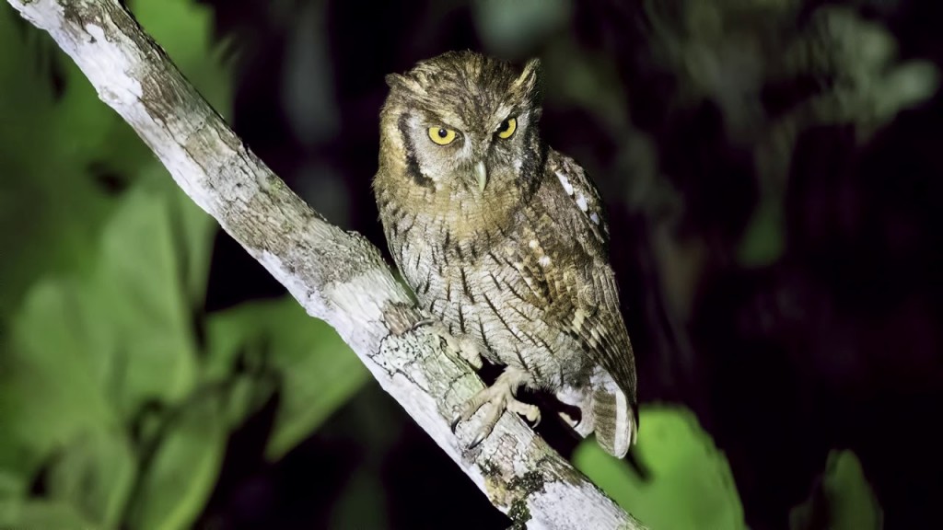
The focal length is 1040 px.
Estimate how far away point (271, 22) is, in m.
0.45
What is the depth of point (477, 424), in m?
0.45
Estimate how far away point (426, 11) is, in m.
0.47
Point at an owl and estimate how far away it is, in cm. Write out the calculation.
Location: (506, 244)
Endpoints: (424, 63), (619, 456)
Size in the image = √((619 - 424)² + (456 - 63)²) = 439 px
True size ≈ 20.5 cm
Depth = focal length · true size / size in the image = 1040 · 20.5 / 439 = 48.6 cm
